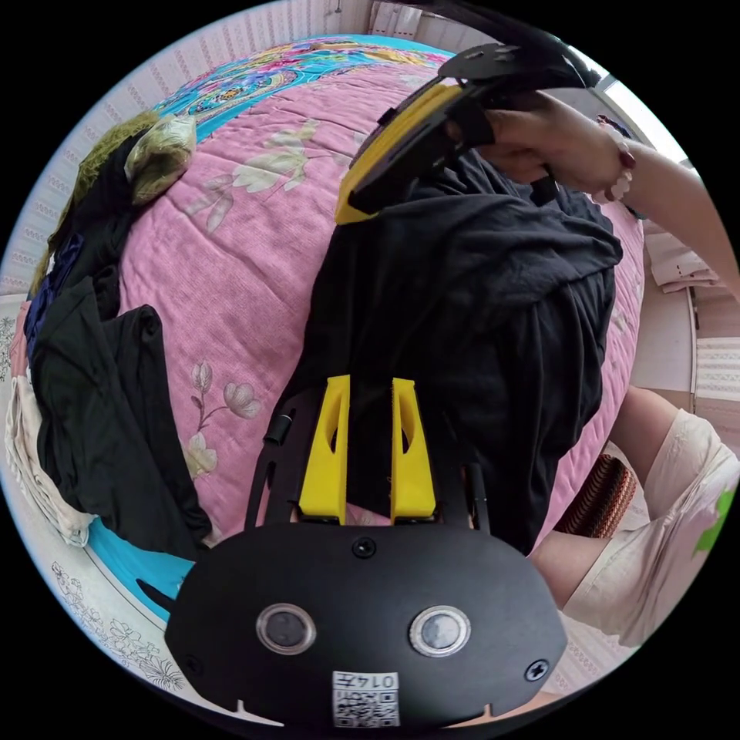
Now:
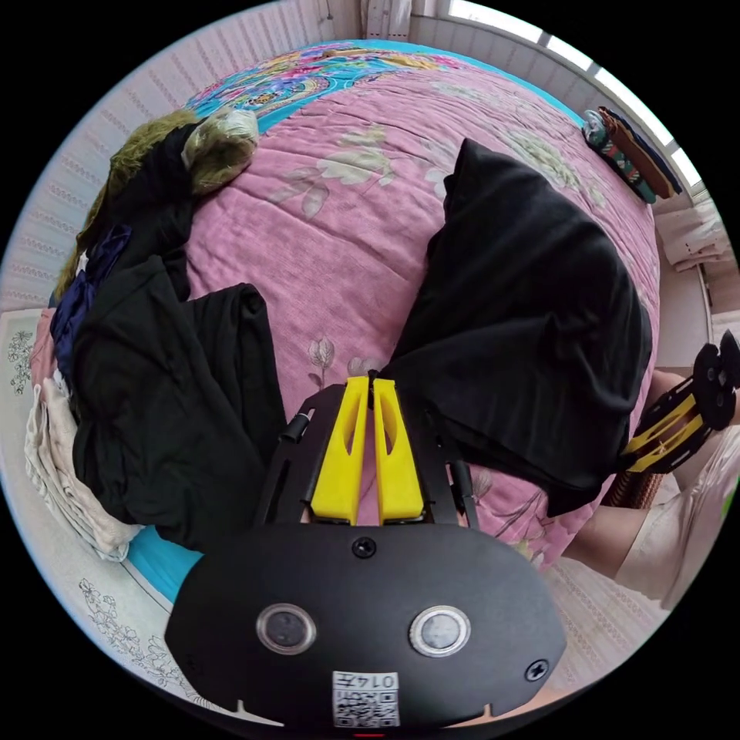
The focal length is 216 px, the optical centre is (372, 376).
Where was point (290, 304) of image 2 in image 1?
[180, 326]
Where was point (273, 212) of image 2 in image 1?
[185, 226]
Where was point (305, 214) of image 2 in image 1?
[207, 229]
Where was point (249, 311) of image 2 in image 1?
[147, 333]
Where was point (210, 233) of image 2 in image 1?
[138, 247]
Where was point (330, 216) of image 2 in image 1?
[226, 231]
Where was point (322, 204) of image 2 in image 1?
[223, 217]
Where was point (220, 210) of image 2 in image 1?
[150, 222]
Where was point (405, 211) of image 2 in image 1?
[300, 219]
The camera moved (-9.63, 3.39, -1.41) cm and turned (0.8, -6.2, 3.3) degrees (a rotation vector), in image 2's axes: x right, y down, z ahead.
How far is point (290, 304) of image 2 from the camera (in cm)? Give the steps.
Same point in image 1: (180, 326)
Lens distortion: too large to triangulate
Depth ≈ 19.9 cm
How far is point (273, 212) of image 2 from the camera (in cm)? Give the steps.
Same point in image 1: (185, 226)
Lens distortion: too large to triangulate
Depth ≈ 20.1 cm
